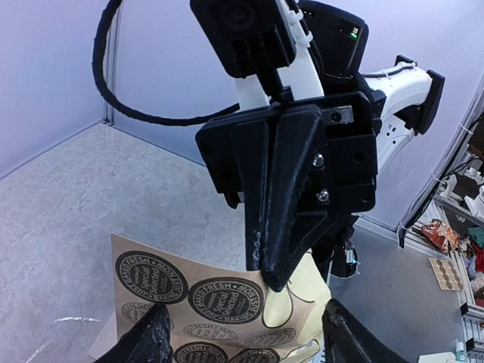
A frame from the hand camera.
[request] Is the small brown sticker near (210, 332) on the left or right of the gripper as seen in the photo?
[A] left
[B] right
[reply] A
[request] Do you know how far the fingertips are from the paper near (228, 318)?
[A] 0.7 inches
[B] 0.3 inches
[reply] B
